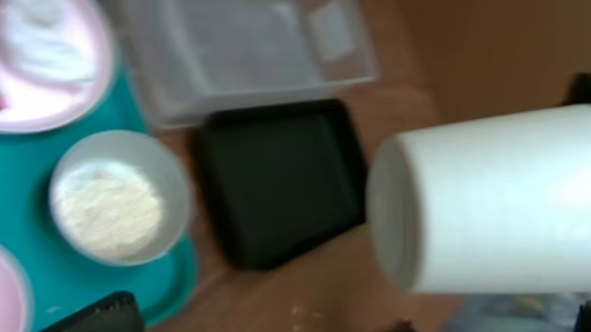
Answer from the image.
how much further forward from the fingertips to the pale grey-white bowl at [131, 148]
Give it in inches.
12.6 in from the fingertips.

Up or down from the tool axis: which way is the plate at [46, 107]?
You'd move down.

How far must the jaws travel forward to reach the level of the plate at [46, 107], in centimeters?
31.5 cm in the pointing direction.

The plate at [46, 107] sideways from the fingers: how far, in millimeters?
Looks like 281 mm left.

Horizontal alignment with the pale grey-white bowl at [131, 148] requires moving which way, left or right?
Easy: left.

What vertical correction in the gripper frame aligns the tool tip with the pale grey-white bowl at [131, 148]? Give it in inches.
Move 4.6 in down.

